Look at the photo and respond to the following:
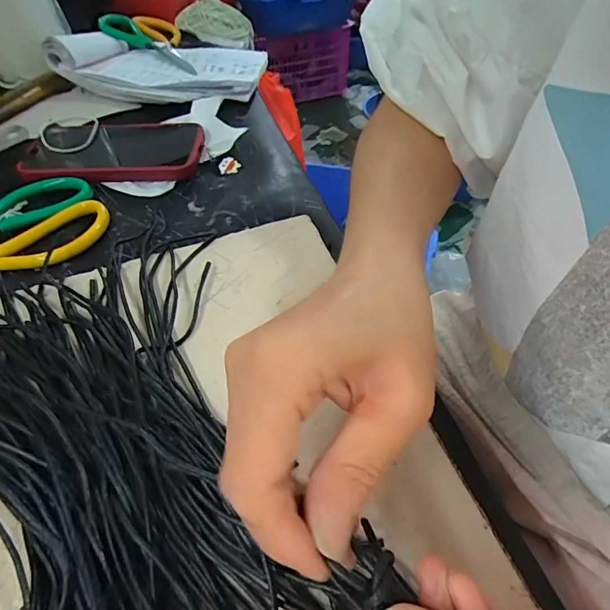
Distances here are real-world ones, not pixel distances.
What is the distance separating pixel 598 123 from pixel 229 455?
0.205m

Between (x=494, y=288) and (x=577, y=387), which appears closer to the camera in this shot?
(x=577, y=387)

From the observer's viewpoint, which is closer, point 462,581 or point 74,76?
point 462,581

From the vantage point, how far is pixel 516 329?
25.7cm

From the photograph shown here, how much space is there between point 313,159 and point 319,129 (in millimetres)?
253

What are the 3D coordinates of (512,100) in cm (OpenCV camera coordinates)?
(11.1, -10.9, 24.0)

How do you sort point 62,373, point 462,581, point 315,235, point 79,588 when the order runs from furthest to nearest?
point 315,235, point 62,373, point 79,588, point 462,581

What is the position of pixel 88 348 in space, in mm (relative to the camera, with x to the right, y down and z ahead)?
(-130, 26, 271)

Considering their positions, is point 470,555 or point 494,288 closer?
point 470,555

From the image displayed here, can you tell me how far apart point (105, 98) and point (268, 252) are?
13.18 inches

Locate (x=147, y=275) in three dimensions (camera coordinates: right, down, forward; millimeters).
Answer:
(-108, -20, 309)

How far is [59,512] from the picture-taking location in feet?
0.670

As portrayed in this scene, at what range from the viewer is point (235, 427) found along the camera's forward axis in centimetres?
14.0

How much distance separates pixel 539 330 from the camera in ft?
0.777

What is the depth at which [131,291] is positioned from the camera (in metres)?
0.304

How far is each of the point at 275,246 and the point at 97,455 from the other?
17.8 centimetres

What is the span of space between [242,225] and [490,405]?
240 millimetres

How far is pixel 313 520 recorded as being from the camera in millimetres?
140

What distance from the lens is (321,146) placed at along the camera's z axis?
1.940m

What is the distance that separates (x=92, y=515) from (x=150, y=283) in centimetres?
14.8

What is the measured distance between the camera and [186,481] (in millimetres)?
217

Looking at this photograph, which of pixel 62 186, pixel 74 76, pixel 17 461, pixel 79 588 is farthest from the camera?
pixel 74 76

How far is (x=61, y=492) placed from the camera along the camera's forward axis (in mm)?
210
